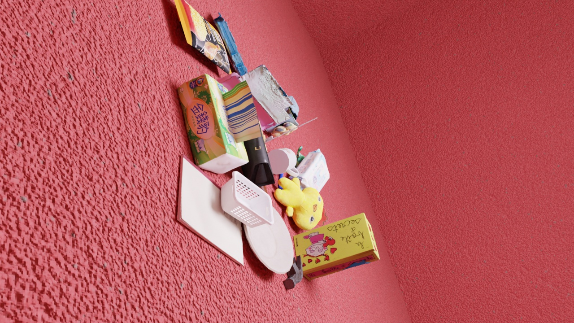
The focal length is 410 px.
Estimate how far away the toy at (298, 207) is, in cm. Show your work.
Edges: (279, 178), (319, 221)
Actual size across the view ≈ 17.6 cm
Size in pixels = √((319 - 279)² + (221 - 178)²) = 59 px
Depth = focal length × actual size / size in pixels = 410 × 17.6 / 59 = 122.3 cm
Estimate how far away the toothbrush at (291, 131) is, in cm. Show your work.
Edges: (265, 141), (317, 117)
Actual size across the view ≈ 17.7 cm
Size in pixels = √((317 - 265)² + (141 - 117)²) = 57 px
Depth = focal length × actual size / size in pixels = 410 × 17.7 / 57 = 127.3 cm
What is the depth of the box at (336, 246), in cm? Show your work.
Edges: (296, 255), (373, 232)
Actual size across the view ≈ 22.6 cm
Size in pixels = √((373 - 296)² + (255 - 232)²) = 80 px
Depth = focal length × actual size / size in pixels = 410 × 22.6 / 80 = 115.8 cm
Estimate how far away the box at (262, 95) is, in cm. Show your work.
Edges: (218, 79), (297, 124)
Actual size across the view ≈ 24.6 cm
Size in pixels = √((297 - 218)² + (124 - 79)²) = 91 px
Depth = focal length × actual size / size in pixels = 410 × 24.6 / 91 = 110.8 cm
